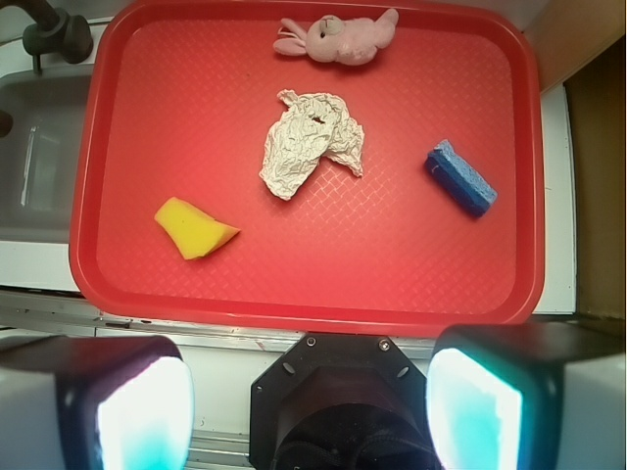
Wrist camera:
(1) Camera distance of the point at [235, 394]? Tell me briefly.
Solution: Looks like 278 millimeters.
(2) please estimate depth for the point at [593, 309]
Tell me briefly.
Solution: About 260 millimeters.
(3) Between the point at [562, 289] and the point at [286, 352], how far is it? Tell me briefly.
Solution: Somewhere around 253 millimeters.
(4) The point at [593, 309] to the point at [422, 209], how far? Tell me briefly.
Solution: Close to 176 millimeters.
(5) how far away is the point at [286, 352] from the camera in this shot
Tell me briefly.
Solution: It's roughly 258 millimeters from the lens.
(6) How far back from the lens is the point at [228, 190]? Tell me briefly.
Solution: The camera is 289 millimeters from the point at [228, 190].
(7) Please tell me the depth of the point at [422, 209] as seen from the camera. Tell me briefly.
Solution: 282 millimeters.
